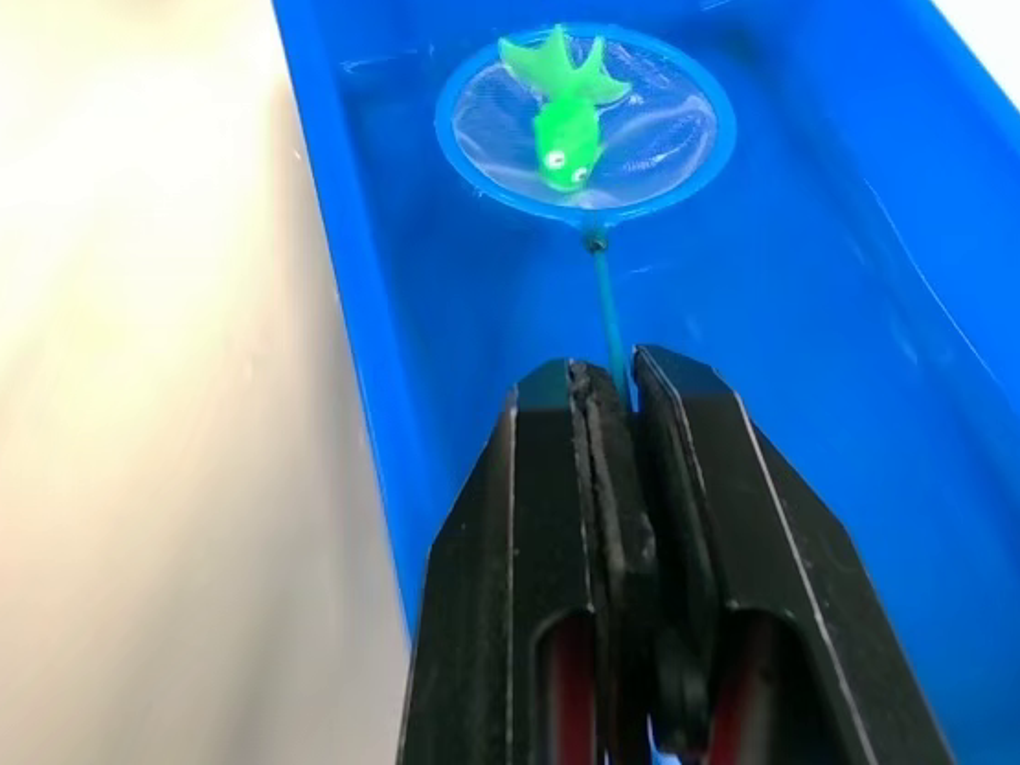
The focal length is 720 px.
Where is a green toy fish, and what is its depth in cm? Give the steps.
Position in the image: (566, 125)
Edge pixels: (534, 116), (626, 84)
Span in pixels = √((626 - 534)² + (116 - 84)²) = 97 px
True span ≈ 2.6 cm
Depth = focal length · true span / span in pixels = 720 · 2.6 / 97 = 19.3 cm
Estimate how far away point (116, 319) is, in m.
0.218
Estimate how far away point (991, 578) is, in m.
0.189
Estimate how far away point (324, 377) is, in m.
0.208
